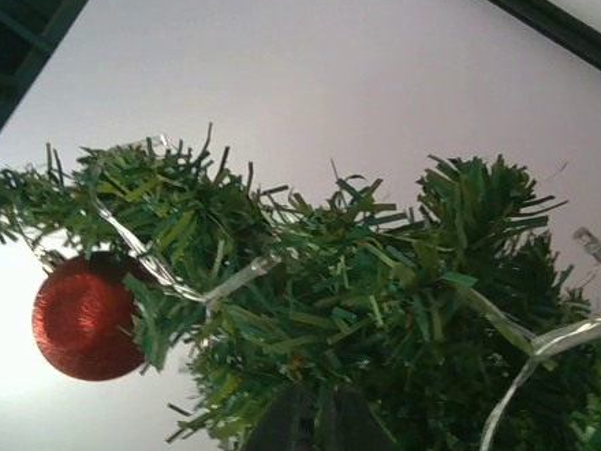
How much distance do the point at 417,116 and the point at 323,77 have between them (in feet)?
0.474

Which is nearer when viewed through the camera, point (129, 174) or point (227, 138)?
point (129, 174)

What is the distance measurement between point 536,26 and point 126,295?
0.679 meters

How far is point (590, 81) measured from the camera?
68.8 centimetres

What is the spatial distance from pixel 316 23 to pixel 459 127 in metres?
0.251

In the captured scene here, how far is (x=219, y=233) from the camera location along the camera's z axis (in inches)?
6.19

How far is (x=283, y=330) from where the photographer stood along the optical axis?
129 mm

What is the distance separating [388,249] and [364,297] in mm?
12

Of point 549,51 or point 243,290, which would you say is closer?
point 243,290

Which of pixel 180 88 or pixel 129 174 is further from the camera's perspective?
pixel 180 88

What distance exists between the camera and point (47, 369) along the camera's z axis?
836 mm

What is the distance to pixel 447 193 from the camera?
0.586 ft

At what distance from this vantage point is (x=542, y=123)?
0.700 m

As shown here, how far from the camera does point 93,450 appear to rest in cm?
82.0

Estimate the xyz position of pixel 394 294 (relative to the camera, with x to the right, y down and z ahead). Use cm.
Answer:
(2.0, 1.5, 11.4)

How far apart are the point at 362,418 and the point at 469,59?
72.5cm

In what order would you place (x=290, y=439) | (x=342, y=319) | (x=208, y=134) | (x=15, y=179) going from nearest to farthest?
(x=290, y=439), (x=342, y=319), (x=15, y=179), (x=208, y=134)

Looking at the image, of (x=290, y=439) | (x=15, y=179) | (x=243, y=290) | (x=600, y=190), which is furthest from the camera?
(x=600, y=190)

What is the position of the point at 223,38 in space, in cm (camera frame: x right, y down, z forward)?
(-11.3, -27.4, 78.6)

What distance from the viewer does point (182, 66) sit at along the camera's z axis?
31.42 inches

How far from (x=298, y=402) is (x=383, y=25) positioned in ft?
2.414

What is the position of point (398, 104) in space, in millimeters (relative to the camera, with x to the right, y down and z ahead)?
(136, -168, 737)

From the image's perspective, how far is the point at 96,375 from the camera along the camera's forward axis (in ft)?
0.664
